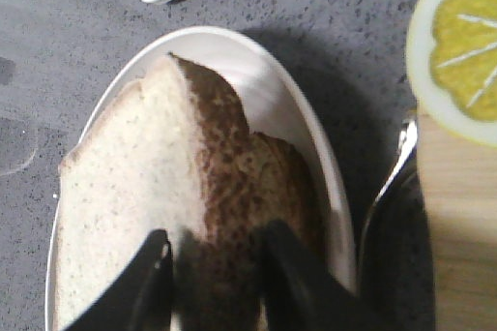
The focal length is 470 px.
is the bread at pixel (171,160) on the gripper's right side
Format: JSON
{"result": false}
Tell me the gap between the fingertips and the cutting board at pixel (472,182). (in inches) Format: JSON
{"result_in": 2.4}
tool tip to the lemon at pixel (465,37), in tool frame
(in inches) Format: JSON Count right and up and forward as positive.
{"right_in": 2.3, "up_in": 2.0, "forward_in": 0.8}
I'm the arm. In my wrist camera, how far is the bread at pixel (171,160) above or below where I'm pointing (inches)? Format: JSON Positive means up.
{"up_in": 0.9}
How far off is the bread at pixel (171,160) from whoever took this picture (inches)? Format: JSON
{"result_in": 4.6}
